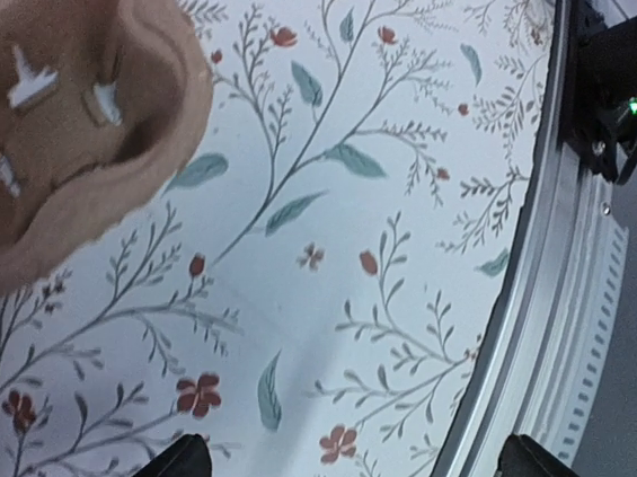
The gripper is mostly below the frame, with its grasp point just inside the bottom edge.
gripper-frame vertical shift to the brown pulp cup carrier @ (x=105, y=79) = 10.2cm up
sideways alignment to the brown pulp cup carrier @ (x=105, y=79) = 9.4cm left
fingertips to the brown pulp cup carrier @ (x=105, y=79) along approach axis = 6.9cm
